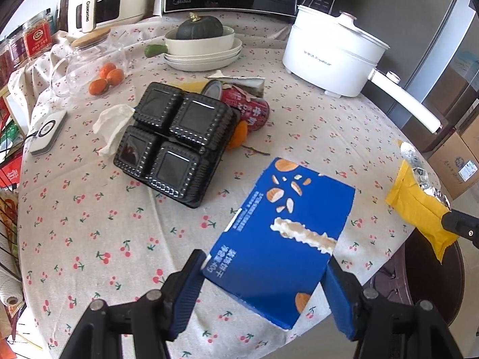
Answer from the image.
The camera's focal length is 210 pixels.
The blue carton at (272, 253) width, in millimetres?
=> approx. 57 millimetres
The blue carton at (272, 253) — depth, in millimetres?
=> approx. 105 millimetres
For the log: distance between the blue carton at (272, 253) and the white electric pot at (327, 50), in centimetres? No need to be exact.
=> approx. 42 centimetres
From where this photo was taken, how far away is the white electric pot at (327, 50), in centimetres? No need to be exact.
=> approx. 32 centimetres
